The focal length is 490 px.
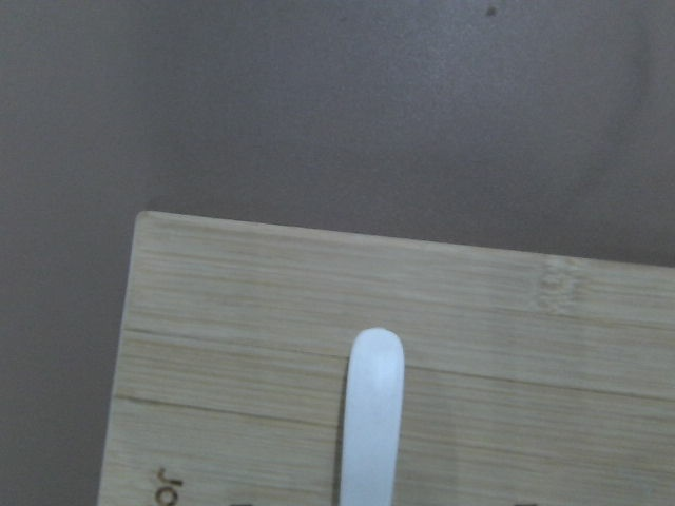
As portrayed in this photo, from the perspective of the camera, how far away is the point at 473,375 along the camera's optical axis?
15.2 cm

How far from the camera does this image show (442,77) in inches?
6.86

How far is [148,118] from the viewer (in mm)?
179

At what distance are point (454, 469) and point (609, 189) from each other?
0.355 feet

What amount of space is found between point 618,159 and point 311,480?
0.488 ft

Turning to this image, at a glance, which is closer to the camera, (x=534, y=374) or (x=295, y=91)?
(x=534, y=374)

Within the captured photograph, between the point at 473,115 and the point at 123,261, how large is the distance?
0.136 meters

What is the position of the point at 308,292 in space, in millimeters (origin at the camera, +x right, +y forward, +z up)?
(-10, 156, -13)

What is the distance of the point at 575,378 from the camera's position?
5.95 inches

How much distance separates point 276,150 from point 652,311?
0.442 feet

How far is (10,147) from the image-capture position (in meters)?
0.182

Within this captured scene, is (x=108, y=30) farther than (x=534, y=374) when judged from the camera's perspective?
Yes

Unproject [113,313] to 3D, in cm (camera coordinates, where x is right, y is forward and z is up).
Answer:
(-8.1, 17.6, -2.2)

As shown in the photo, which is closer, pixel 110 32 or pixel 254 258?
pixel 254 258

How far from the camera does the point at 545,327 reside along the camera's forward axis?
153 millimetres

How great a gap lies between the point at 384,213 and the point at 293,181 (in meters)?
0.034

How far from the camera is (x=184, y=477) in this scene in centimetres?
15.3

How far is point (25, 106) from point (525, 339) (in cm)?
19.6

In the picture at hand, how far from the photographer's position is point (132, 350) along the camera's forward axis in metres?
0.157

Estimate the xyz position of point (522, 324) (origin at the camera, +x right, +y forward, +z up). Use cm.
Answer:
(5.8, 15.3, -2.3)

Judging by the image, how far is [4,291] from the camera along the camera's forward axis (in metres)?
0.179
